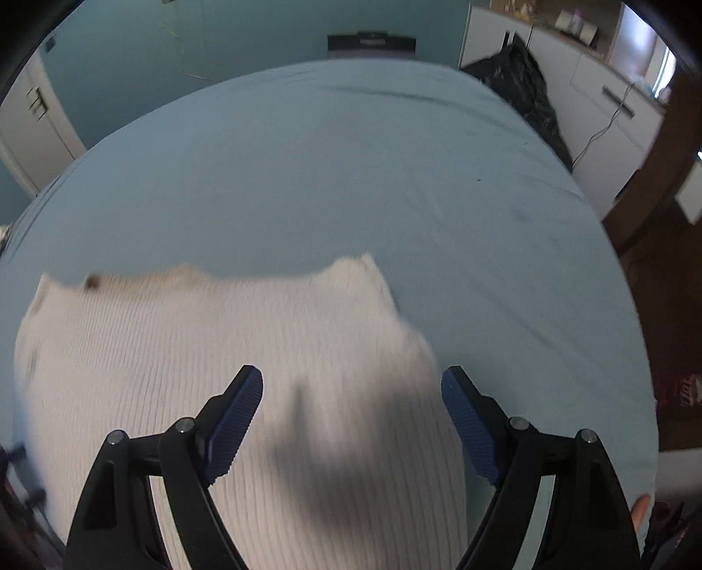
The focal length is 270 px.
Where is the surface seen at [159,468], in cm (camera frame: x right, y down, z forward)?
(-6.0, 5.3, 5.2)

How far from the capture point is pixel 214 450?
6.5cm

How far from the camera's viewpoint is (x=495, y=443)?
65mm

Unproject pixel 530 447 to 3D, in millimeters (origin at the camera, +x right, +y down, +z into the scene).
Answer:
(52, 45, 58)

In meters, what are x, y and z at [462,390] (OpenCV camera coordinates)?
(0.041, 0.036, 0.093)

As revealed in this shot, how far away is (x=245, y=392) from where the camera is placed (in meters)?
0.095

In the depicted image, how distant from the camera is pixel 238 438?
83 mm

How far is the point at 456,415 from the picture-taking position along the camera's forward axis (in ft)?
0.317

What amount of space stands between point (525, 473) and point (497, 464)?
0.036ft

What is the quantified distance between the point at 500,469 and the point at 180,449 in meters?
0.092

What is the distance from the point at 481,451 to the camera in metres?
0.071

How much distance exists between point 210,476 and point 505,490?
0.081 meters

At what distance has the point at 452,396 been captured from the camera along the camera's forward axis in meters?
0.102

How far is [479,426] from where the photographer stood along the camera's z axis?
75 millimetres

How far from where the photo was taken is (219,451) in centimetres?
6.8
